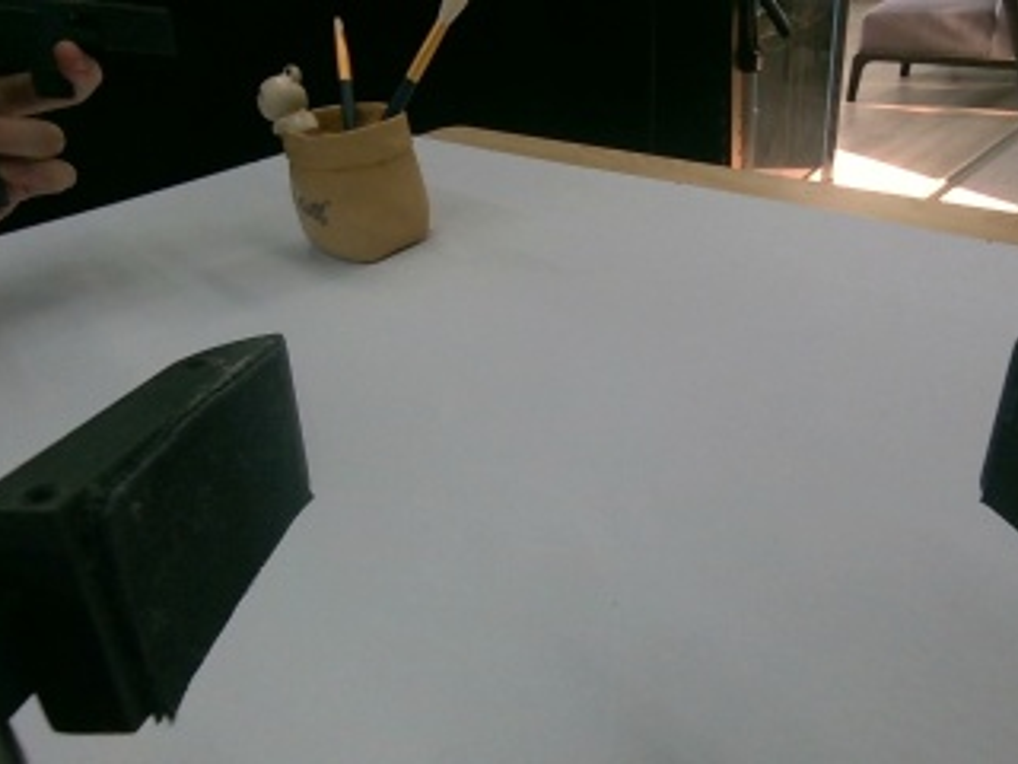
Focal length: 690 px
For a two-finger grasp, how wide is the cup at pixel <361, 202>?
7.6 centimetres
